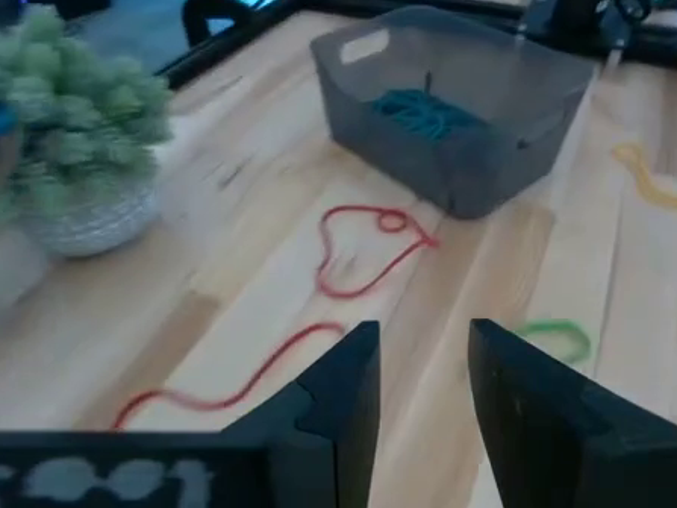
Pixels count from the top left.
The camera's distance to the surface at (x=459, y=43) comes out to 17.2 inches.
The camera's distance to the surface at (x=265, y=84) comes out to 20.9 inches.
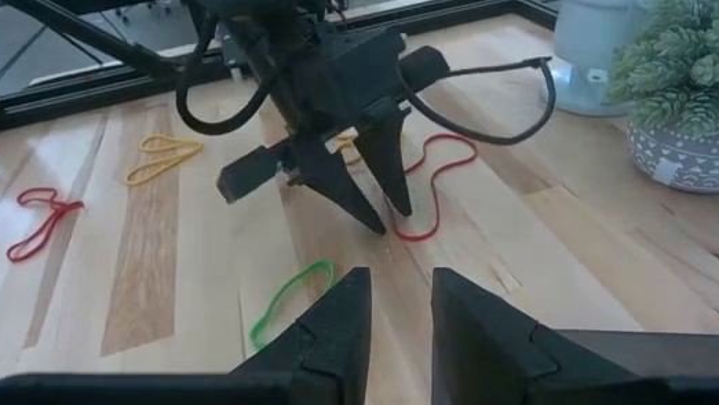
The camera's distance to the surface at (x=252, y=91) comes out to 21.9 inches.
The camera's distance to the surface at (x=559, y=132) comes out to 16.1 inches.
